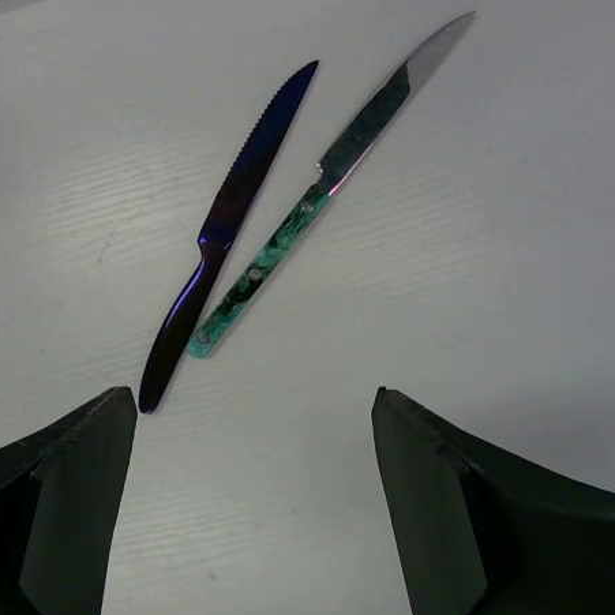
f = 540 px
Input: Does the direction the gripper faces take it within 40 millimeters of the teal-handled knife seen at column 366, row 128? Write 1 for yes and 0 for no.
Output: 0
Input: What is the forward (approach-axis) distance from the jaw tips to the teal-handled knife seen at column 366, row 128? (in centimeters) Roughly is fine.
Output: roughly 19 centimeters
